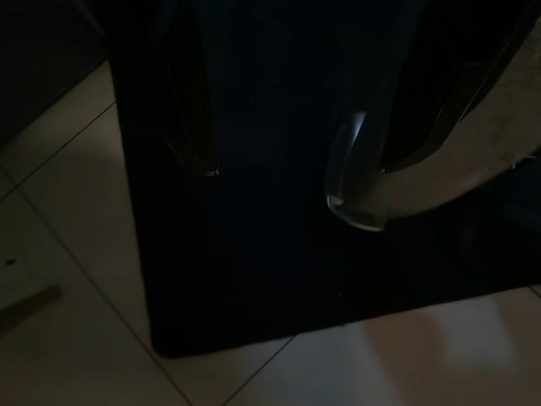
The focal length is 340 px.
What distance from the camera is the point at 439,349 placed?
0.605m

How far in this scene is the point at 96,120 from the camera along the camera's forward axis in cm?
76.2

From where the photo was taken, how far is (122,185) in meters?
0.711

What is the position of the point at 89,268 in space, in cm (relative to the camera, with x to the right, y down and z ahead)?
(-37.5, 10.8, 68.5)

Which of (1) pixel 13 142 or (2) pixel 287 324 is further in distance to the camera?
(1) pixel 13 142

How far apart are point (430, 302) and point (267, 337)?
30.9cm

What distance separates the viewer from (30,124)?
0.783 metres

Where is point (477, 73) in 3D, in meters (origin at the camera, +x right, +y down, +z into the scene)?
(0.042, -0.030, 0.068)

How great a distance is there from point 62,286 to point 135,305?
16.6 centimetres

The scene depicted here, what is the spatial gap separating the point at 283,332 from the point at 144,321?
0.274 metres

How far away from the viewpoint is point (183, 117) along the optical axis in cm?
7.8

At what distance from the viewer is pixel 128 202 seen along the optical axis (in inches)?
27.58

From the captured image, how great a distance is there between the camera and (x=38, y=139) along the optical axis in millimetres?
778

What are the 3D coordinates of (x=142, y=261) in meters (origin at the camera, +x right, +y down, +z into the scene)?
(-0.261, 0.093, 0.675)

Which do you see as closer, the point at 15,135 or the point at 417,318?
the point at 417,318

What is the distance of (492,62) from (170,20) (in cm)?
6.5

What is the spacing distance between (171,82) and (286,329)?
0.613 meters

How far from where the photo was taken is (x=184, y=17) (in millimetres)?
67

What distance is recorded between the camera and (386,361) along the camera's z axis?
609mm

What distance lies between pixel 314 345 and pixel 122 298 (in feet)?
1.269
